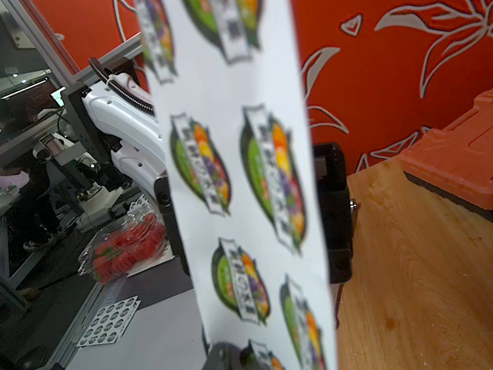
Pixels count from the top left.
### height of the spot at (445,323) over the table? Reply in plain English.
Its height is 0.000 m.

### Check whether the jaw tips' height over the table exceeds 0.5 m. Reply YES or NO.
NO

